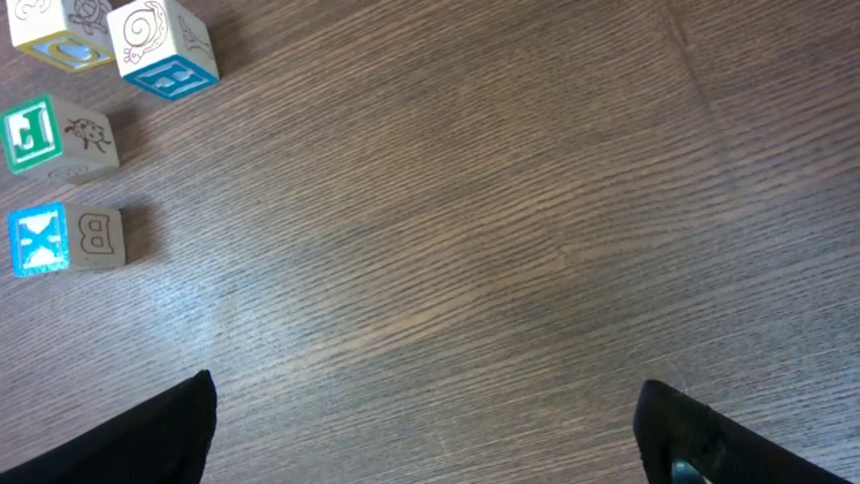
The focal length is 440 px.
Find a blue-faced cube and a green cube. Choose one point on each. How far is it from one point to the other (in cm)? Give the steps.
Blue-faced cube: pixel (165, 53), depth ≈ 18.8 cm
Green cube: pixel (53, 139), depth ≈ 19.3 cm
Difference across the image ≈ 6.5 cm
Depth difference = 19.3 - 18.8 = 0.5 cm
Total distance = √(difference across the image² + depth difference²) = √(6.5² + 0.5²) = 6.5 cm
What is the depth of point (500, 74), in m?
0.195
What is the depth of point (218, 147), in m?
0.214
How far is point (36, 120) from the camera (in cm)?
19.4
